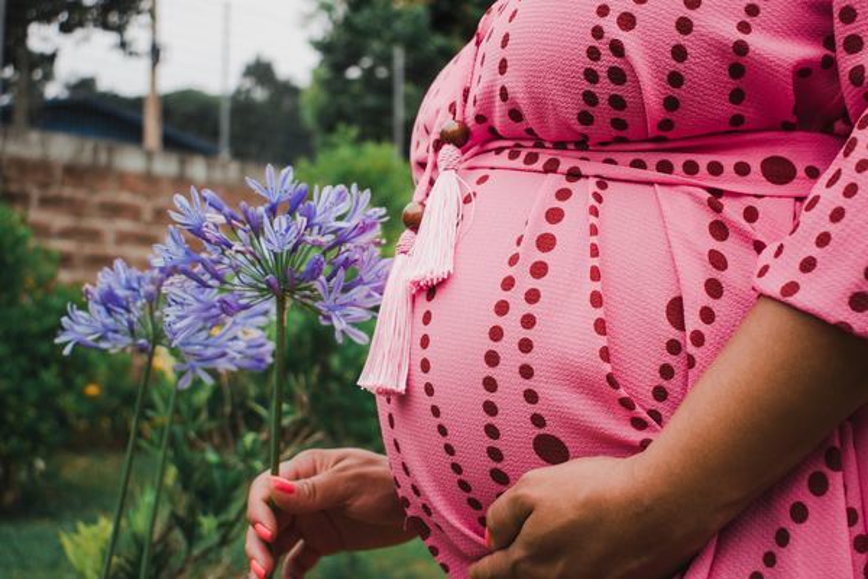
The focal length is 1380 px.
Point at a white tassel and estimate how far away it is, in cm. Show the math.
Position in the image: (392, 329)
Edges: (382, 392), (408, 230)
Span in the image = √((408 - 382)² + (392 - 230)²) = 164 px
True span ≈ 10.5 cm
Depth = focal length × true span / span in the image = 1380 × 10.5 / 164 = 88.4 cm
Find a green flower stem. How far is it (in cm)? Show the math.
Position in the image: (278, 387)
Edges: (275, 475), (282, 294)
Span in the image = √((282 - 275)² + (475 - 294)²) = 181 px
True span ≈ 12.0 cm
Depth = focal length × true span / span in the image = 1380 × 12.0 / 181 = 91.5 cm
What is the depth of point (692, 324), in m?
0.783
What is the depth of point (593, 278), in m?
0.809
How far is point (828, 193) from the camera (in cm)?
73.9
